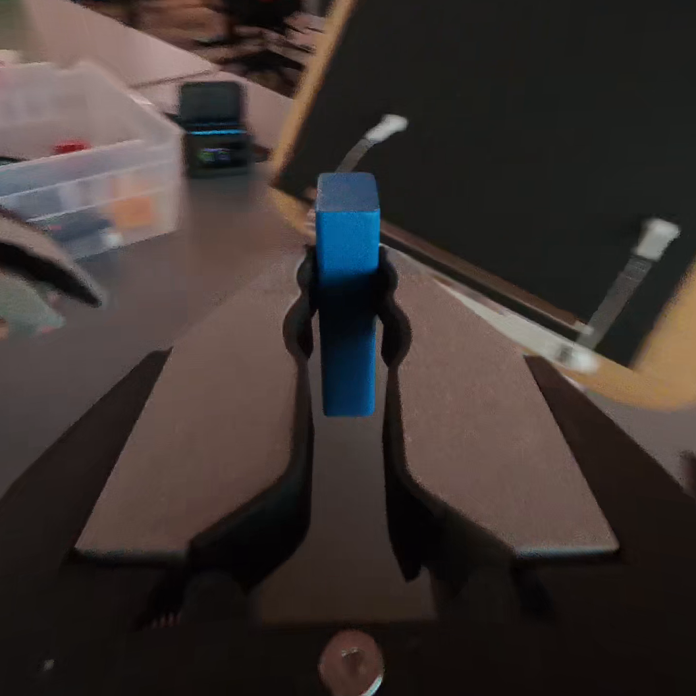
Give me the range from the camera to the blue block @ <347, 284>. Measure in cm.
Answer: 12.6 cm
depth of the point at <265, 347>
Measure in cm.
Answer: 9.7 cm
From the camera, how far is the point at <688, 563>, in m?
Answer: 0.065 m
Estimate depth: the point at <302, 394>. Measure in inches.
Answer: 3.5 in
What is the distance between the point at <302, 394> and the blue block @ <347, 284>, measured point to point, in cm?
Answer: 4.4 cm
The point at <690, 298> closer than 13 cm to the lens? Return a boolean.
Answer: false
